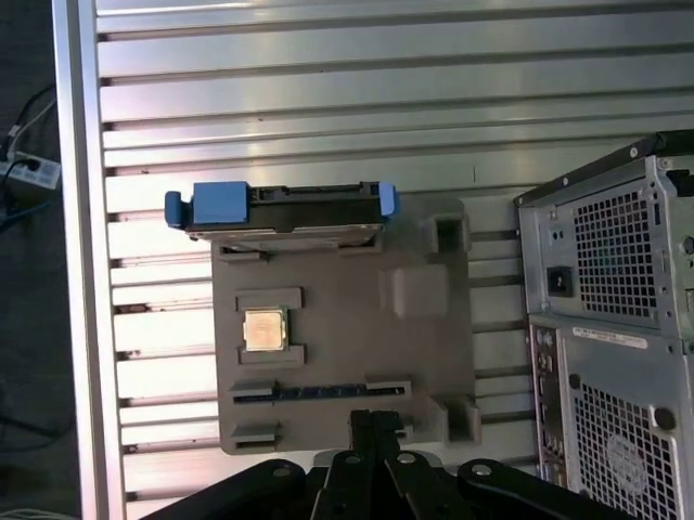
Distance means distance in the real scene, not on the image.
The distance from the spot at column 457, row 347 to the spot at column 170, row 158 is 29.7cm.
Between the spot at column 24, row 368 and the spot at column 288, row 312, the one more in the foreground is the spot at column 288, row 312.
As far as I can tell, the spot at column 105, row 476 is 36.6cm from the camera.
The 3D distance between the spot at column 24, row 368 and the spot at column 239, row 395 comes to 117.8cm.
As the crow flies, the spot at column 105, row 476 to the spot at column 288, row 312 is 21.4cm.
